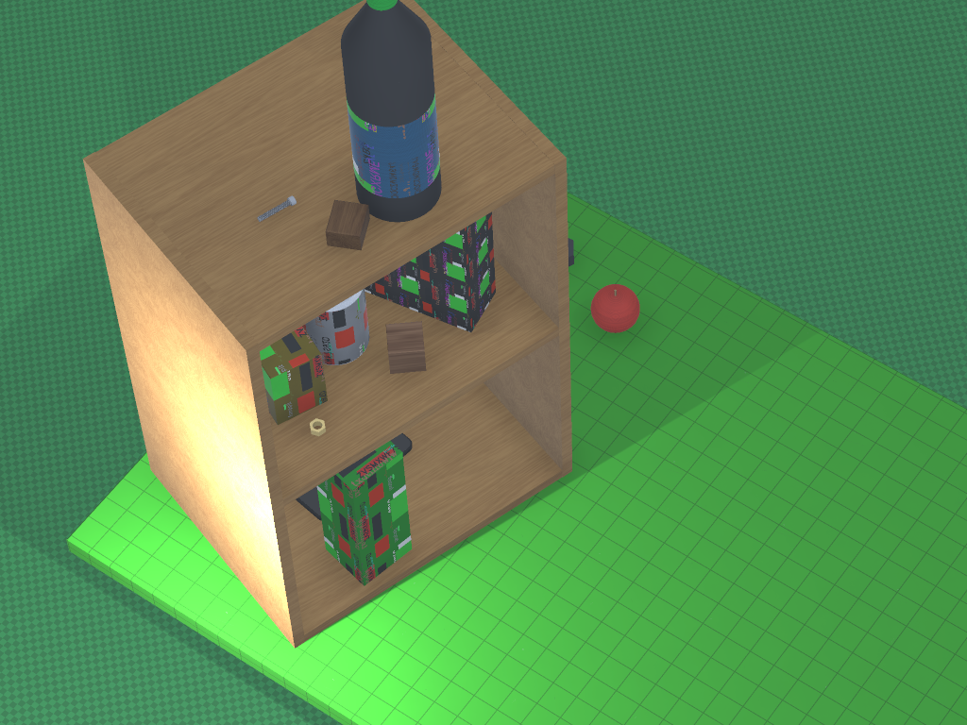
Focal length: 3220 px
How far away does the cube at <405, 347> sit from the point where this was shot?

About 3.51 metres.

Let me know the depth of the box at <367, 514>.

Looks like 3.61 metres.

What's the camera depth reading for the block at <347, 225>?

Roughly 3.26 metres from the viewpoint.

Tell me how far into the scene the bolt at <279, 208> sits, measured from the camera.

It's about 3.30 metres away.

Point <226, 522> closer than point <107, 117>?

Yes.

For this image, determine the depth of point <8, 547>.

Close to 4.63 metres.

